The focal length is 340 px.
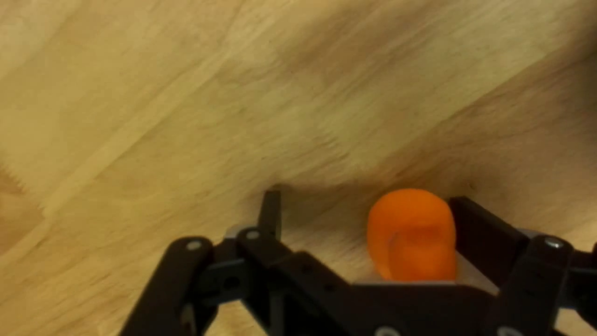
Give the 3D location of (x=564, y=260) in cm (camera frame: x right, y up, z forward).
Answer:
(8.5, -2.9, 11.1)

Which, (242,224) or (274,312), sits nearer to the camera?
(274,312)

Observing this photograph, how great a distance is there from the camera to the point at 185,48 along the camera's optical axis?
155mm

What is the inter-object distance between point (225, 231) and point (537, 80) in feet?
0.51

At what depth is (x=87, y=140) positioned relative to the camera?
176mm

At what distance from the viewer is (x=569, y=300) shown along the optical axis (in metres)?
0.11

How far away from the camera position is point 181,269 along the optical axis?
0.10 meters

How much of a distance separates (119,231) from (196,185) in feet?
0.18

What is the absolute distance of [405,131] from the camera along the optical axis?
0.492 feet

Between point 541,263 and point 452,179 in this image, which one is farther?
point 452,179

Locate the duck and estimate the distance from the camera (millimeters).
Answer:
(410, 228), 135 millimeters

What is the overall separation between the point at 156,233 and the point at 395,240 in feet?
0.41

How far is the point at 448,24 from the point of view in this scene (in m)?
0.14

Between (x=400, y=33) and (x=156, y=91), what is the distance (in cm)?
11.3

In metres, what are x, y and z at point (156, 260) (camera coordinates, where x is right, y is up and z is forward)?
(-0.080, -0.051, 0.191)

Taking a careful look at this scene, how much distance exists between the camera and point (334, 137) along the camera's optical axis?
0.16m

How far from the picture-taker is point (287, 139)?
0.523 feet

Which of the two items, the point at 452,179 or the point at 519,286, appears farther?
the point at 452,179
